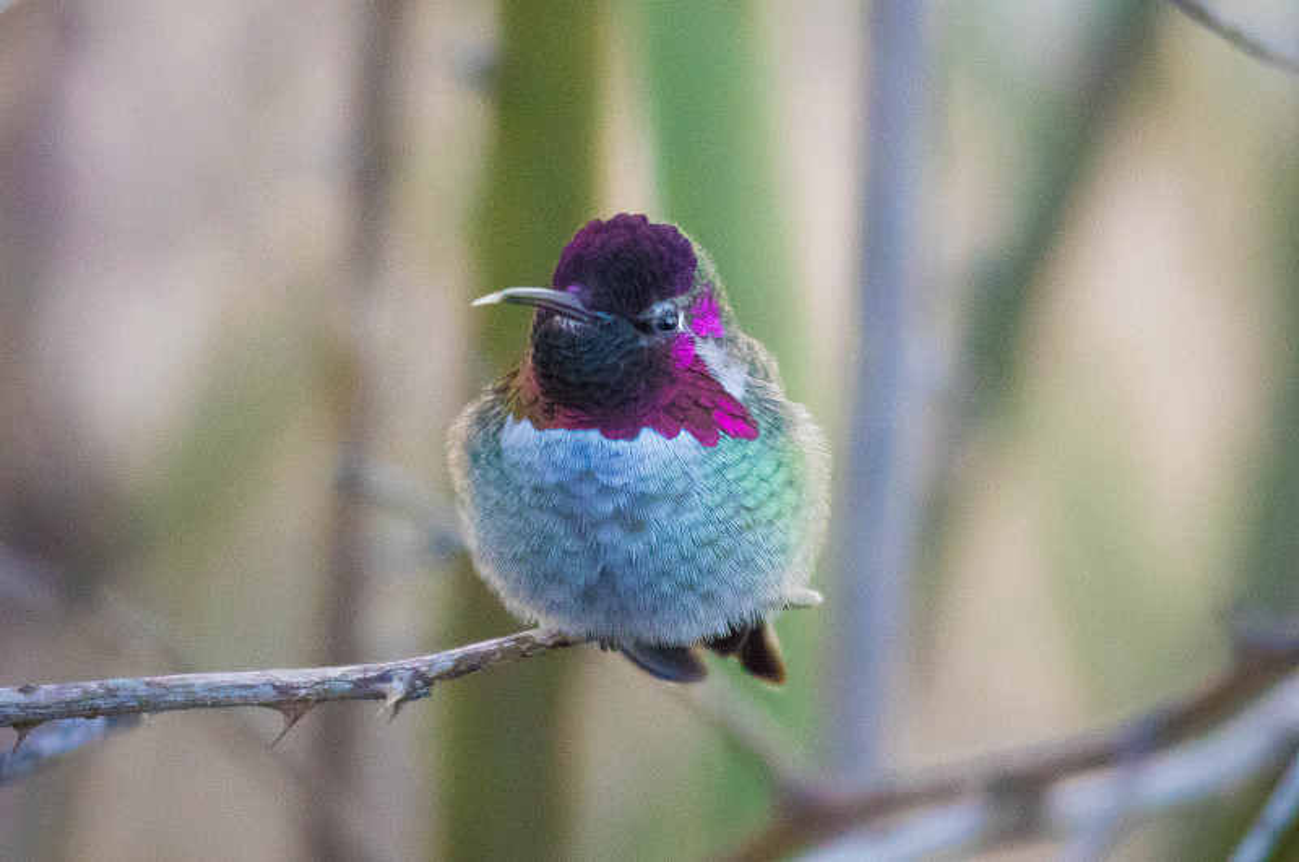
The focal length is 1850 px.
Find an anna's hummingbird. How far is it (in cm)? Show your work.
Position in the image: (642, 461)
Edge pixels: (583, 228), (697, 679)
Size in the image = sqrt((697 - 583)^2 + (679 - 228)^2) = 465 px
True size: about 5.8 cm
Depth = focal length * true size / size in the image = 1850 * 5.8 / 465 = 23.1 cm
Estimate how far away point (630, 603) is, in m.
0.232
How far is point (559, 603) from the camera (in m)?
0.234
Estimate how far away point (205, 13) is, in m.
0.320
